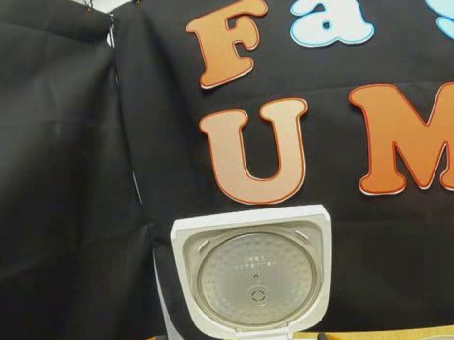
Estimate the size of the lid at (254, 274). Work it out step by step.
Real size ≈ 23.3 cm
Opposite edges: (181, 284), (329, 265)
Size in the image = √((329 - 181)² + (284 - 265)²) = 149 px
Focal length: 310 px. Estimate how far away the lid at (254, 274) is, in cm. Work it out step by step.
Depth = focal length × real size / size in the image = 310 × 23.3 / 149 = 48.5 cm
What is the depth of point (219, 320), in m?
0.504
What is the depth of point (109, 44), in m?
1.029
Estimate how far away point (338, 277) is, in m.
0.801
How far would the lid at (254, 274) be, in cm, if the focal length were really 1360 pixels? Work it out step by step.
Depth = focal length × real size / size in the image = 1360 × 23.3 / 149 = 212.7 cm
